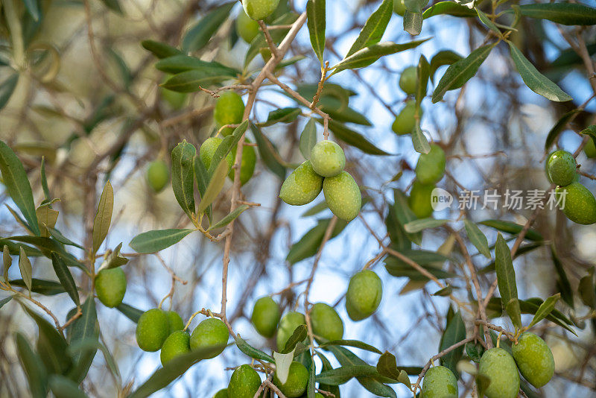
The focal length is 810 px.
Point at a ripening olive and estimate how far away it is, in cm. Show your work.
Location: (533, 359)
Endpoints: (523, 334), (544, 384)
Span in pixels = √((544 − 523)² + (384 − 334)²) = 54 px
Real span ≈ 2.6 cm
Depth = focal length × real span ÷ span in pixels = 810 × 2.6 ÷ 54 = 39.0 cm
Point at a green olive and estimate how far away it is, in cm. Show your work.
Location: (363, 294)
Endpoints: (355, 320), (371, 270)
Span in pixels = √((371 − 355)² + (320 − 270)²) = 52 px
Real span ≈ 2.9 cm
Depth = focal length × real span ÷ span in pixels = 810 × 2.9 ÷ 52 = 45.2 cm
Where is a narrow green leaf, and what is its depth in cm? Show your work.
Location: (506, 280)
Endpoints: (498, 234), (516, 326)
Span in pixels = √((516 − 498)² + (326 − 234)²) = 94 px
Real span ≈ 4.9 cm
Depth = focal length × real span ÷ span in pixels = 810 × 4.9 ÷ 94 = 42.2 cm
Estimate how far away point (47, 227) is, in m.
0.422
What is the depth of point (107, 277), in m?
0.442
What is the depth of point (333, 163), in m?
0.374
